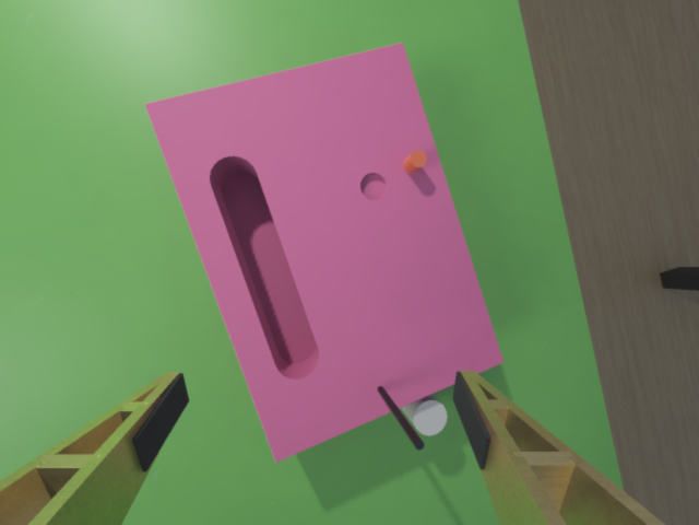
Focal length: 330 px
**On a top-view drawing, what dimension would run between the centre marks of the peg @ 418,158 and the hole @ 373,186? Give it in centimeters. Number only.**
3

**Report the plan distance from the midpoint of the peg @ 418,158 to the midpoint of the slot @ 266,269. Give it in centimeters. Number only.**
11

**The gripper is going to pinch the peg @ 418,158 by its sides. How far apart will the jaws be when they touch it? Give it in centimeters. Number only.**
1

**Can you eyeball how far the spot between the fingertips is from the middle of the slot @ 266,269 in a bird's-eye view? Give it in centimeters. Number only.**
4

